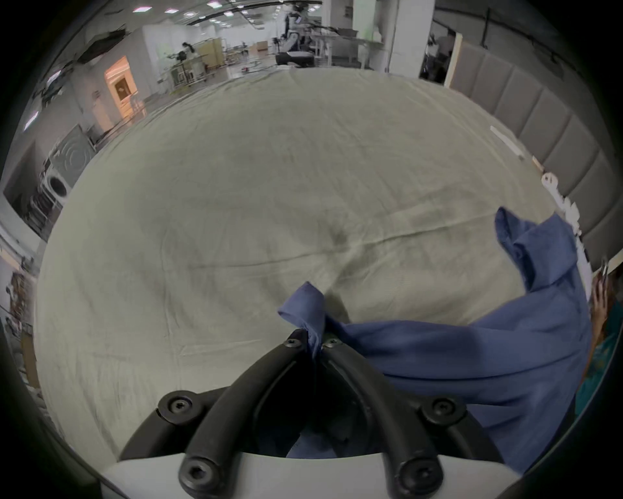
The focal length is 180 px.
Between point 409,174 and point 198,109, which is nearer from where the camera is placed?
point 409,174

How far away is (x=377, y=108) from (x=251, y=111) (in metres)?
0.190

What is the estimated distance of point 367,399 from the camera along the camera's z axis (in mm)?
51

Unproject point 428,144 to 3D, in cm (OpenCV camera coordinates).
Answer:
(14.3, -13.0, 17.4)

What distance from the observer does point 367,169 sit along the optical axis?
153mm

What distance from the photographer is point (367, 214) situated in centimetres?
13.2

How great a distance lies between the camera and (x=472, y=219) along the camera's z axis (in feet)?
0.423

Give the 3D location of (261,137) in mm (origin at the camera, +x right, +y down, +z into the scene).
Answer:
(-58, -130, 182)

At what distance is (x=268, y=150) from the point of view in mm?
169

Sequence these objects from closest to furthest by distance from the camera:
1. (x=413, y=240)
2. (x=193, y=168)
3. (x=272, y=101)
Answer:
(x=413, y=240)
(x=193, y=168)
(x=272, y=101)

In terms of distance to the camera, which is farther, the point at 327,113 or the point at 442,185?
the point at 327,113

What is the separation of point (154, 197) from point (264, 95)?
0.855 feet

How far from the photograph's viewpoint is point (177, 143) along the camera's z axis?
0.674ft

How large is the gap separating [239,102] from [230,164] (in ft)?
0.677

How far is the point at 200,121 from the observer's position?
0.229 metres

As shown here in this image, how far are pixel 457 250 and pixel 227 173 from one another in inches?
8.41

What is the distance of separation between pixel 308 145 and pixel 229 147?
9.2 cm

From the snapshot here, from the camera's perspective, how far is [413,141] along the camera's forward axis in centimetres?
17.5

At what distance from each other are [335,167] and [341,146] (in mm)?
37

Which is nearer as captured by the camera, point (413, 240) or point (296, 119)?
point (413, 240)

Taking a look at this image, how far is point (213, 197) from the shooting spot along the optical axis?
0.477 ft

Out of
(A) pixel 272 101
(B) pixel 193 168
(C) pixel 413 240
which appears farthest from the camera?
(A) pixel 272 101

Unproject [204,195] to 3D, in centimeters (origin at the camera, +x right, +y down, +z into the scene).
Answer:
(-9.9, -5.0, 14.7)
